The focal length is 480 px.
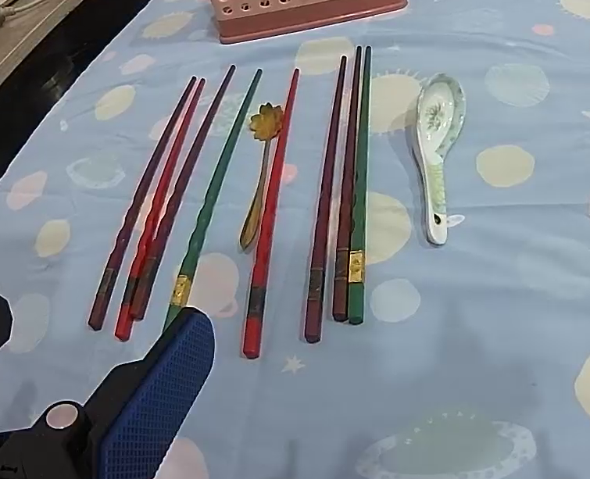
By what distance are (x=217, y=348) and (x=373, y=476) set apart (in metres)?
0.103

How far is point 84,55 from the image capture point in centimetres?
71.3

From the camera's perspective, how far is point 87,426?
0.078 m

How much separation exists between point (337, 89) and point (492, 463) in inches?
10.85

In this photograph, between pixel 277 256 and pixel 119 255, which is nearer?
pixel 277 256

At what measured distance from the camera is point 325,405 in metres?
0.217

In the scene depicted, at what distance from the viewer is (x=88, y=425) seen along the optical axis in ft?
0.258

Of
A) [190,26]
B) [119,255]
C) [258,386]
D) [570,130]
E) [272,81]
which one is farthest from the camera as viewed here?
[190,26]

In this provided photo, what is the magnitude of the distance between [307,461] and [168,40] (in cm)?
44.3

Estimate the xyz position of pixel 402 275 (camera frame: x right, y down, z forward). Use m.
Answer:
(0.055, 0.019, 0.246)

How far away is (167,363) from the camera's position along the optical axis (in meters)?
0.098

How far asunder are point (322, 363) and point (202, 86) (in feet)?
0.896

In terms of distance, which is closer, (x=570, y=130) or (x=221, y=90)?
(x=570, y=130)

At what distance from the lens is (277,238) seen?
28.4cm

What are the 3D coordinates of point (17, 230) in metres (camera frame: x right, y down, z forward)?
(-0.233, 0.001, 0.355)

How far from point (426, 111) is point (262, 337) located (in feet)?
0.552

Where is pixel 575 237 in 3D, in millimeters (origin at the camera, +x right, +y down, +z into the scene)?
(147, 2, 226)

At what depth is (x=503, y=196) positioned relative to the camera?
0.256 m

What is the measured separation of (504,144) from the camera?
0.277m

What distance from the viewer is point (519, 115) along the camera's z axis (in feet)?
0.944

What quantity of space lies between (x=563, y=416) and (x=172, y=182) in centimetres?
28.3

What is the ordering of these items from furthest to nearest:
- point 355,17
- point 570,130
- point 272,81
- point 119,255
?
point 355,17 > point 272,81 > point 119,255 > point 570,130

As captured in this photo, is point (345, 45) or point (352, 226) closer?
point (352, 226)
